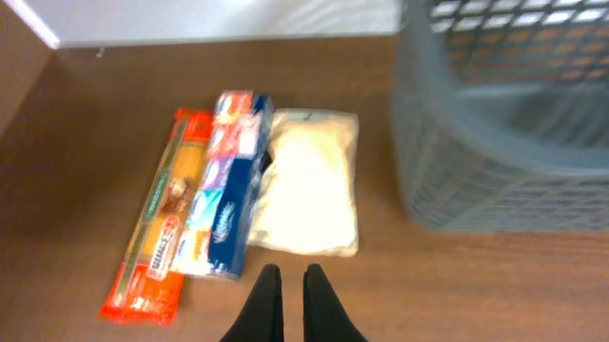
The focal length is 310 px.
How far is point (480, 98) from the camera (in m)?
0.47
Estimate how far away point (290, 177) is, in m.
0.45
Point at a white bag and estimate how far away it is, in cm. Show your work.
Pixel: (305, 218)
Opposite edges: (263, 178), (352, 185)
Apparent span = √((352 − 263)² + (185 − 178)²) = 89 px
True span ≈ 13.0 cm
Depth = focal length × true span ÷ apparent span = 310 × 13.0 ÷ 89 = 45.3 cm
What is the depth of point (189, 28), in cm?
60.5
